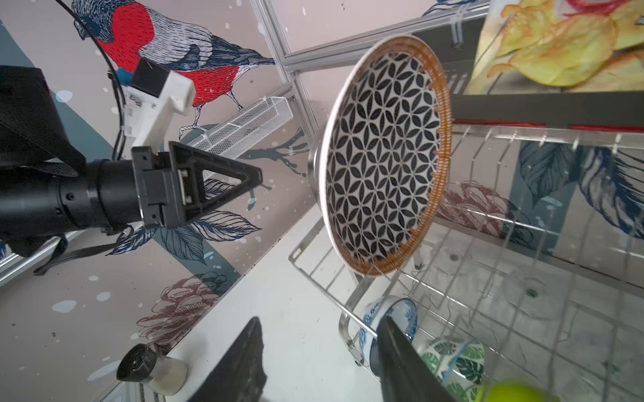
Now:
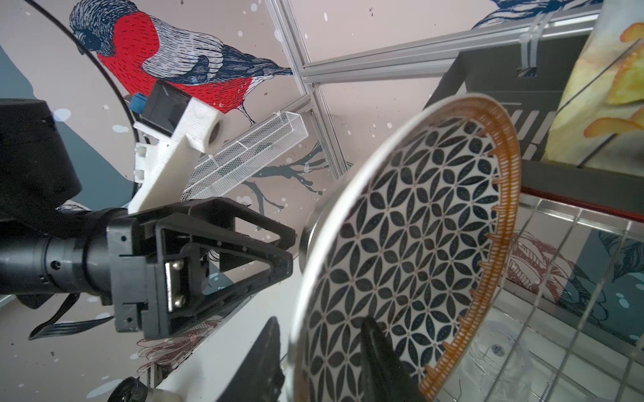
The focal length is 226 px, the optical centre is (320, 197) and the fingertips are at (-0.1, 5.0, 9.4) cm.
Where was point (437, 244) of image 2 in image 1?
[402, 158]
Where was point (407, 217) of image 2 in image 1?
[380, 130]
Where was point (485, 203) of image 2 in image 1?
[431, 127]
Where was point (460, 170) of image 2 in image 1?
[412, 101]
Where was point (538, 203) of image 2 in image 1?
[466, 130]
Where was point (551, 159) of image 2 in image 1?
[471, 97]
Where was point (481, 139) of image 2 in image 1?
[422, 75]
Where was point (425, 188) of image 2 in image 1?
[390, 112]
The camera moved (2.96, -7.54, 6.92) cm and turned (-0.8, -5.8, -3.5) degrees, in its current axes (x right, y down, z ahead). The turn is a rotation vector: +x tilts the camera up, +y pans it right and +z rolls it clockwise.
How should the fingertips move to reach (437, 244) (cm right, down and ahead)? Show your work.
Same point in image 1: (402, 158)
Lens distortion: small, but non-square pixels can throw off triangulation
Estimated depth ≈ 17.3 cm
Right of the camera ≈ 8.9 cm
Down from the camera ≈ 3.3 cm
Offset = (right, down, depth) - fingertips = (8.9, 3.3, 17.3) - (-0.1, 5.0, 9.4) = (9.0, -1.7, 7.9) cm
Is that point where the fingertips would close? no
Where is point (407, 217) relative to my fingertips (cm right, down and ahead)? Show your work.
Same point in image 1: (380, 130)
Lens distortion: small, but non-square pixels can throw off triangulation
Estimated depth ≈ 14.3 cm
Right of the camera = (x - centre x) * depth / focal length = (407 - 320) * 14.3 / 226 = 5.5 cm
Down from the camera = (y - centre y) * depth / focal length = (217 - 197) * 14.3 / 226 = 1.3 cm
Offset = (right, down, depth) - fingertips = (5.5, 1.3, 14.3) - (-0.1, 5.0, 9.4) = (5.6, -3.7, 4.9) cm
Is that point where the fingertips would close? no
